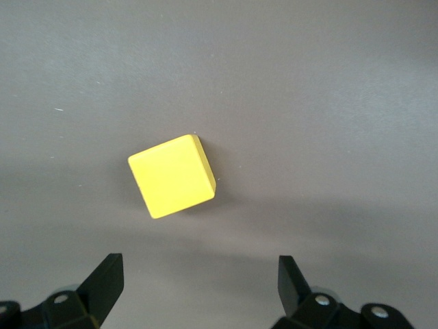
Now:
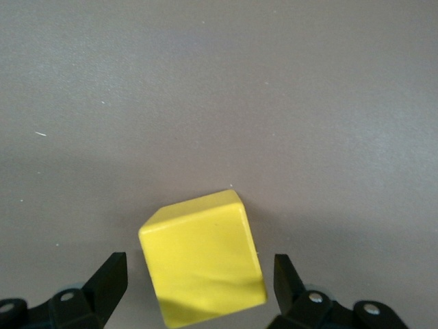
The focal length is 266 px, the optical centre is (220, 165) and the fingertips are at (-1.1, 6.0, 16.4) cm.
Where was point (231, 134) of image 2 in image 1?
[191, 96]
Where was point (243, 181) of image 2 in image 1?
[204, 129]
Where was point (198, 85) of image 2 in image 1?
[164, 62]
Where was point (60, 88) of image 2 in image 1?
[67, 75]
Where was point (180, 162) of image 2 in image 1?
[156, 119]
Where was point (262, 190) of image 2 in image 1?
[218, 134]
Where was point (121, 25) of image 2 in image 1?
[104, 24]
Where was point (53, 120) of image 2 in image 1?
[66, 99]
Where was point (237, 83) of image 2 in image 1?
[191, 57]
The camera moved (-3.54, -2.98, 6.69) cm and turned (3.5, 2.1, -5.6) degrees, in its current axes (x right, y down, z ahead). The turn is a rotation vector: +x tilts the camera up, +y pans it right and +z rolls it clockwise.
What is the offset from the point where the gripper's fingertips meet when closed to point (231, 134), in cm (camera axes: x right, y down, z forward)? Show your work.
Same point in image 1: (191, 96)
Lens distortion: small
With the camera's turn undone = (191, 96) rotated by (-3.5, -2.1, 5.6) degrees = (188, 110)
Shift in x = 188 - 231 = -43 px
Pixels from centre = 188 - 220 = -32 px
Depth = (focal length × move right - pixels from centre × move ahead) / shift = (266 × (-3.54) - (-32) × 6.69) / (-43) = (-941.64 - (-214.08)) / (-43) = -727.56 / (-43) = 16.9 cm
Right of the camera = (x - centre x) × depth / focal length = (231 - 220) × 16.9 / 266 = 0.7 cm
Down from the camera = (y - centre y) × depth / focal length = (134 - 165) × 16.9 / 266 = -2.0 cm
Offset = (right, down, depth) - fingertips = (0.7, -2.0, 16.9) - (-1.1, 6.0, 16.4) = (1.8, -8.0, 0.5) cm
Between the fingers? no
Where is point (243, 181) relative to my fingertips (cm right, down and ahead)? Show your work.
Same point in image 1: (204, 129)
Lens distortion: small
With the camera's turn undone = (204, 129) rotated by (-3.5, -2.1, 5.6) degrees = (197, 143)
Shift in x = 197 - 243 = -46 px
Pixels from centre = 197 - 220 = -23 px
Depth = (focal length × move right - pixels from centre × move ahead) / shift = (266 × (-3.54) - (-23) × 6.69) / (-46) = (-941.64 - (-153.87)) / (-46) = -787.77 / (-46) = 17.1 cm
Right of the camera = (x - centre x) × depth / focal length = (243 - 220) × 17.1 / 266 = 1.5 cm
Down from the camera = (y - centre y) × depth / focal length = (181 - 165) × 17.1 / 266 = 1.0 cm
Offset = (right, down, depth) - fingertips = (1.5, 1.0, 17.1) - (-1.1, 6.0, 16.4) = (2.6, -5.0, 0.7) cm
Between the fingers? no
